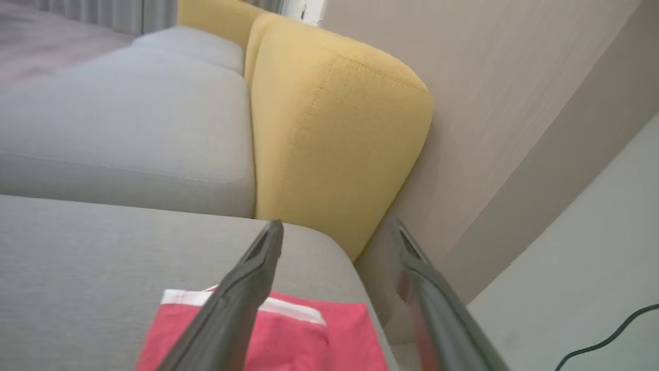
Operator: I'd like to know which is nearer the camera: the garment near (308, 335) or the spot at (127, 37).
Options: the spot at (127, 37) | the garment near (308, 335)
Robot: the garment near (308, 335)
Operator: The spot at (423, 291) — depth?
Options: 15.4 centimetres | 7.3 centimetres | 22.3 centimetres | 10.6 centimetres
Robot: 7.3 centimetres
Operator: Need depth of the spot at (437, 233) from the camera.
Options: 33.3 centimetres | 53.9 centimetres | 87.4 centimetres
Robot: 53.9 centimetres
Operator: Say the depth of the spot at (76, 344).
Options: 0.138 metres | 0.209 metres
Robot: 0.209 metres
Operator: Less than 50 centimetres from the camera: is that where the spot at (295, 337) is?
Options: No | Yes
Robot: Yes
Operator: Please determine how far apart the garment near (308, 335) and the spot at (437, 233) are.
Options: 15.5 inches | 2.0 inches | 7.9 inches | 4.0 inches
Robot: 15.5 inches
